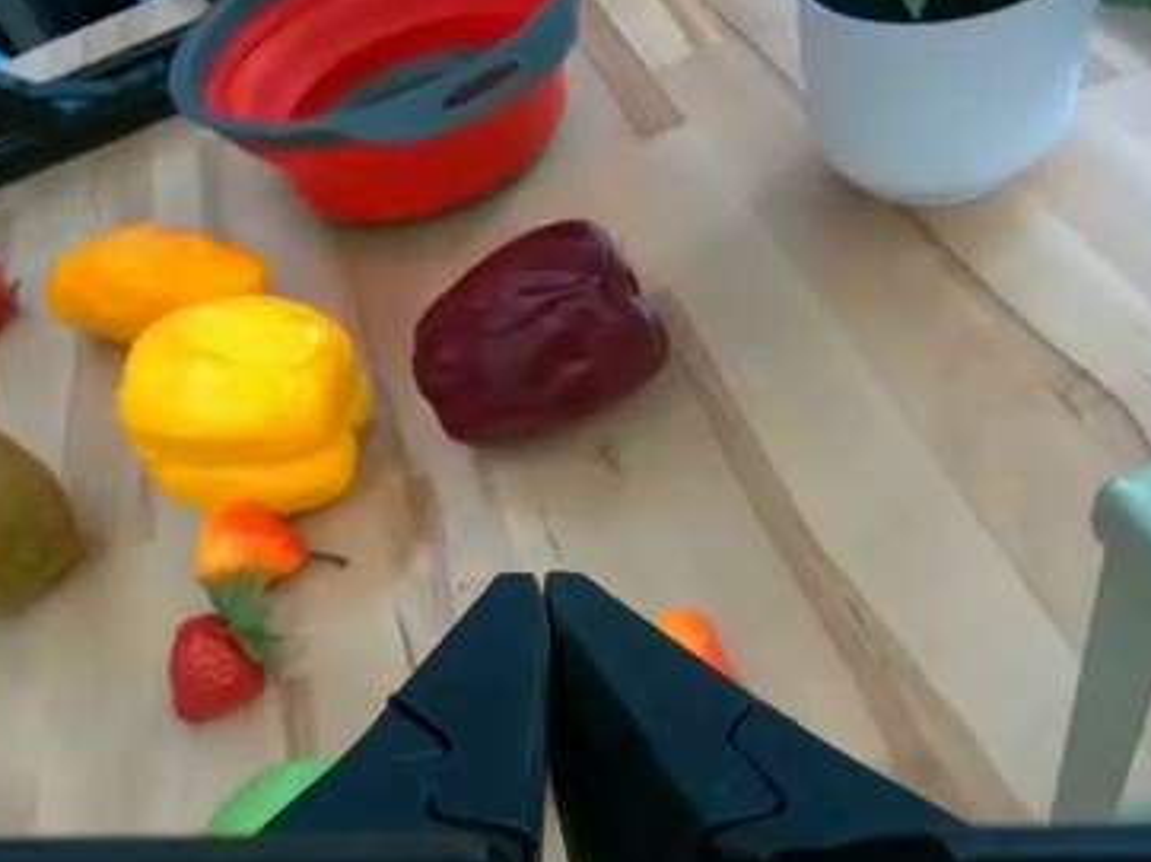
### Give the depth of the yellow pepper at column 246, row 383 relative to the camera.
34.7 centimeters

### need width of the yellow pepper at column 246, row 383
8.6 centimeters

